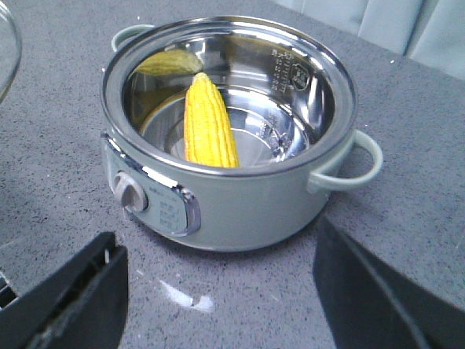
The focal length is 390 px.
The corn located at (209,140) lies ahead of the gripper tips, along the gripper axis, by 25.5 centimeters.
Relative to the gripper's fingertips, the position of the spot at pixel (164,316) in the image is lower.
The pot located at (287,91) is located 35.4 centimeters from the end effector's fingertips.
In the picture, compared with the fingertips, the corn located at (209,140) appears higher.
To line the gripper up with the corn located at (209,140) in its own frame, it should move 0.7 centimeters to the left and 5.0 centimeters down.
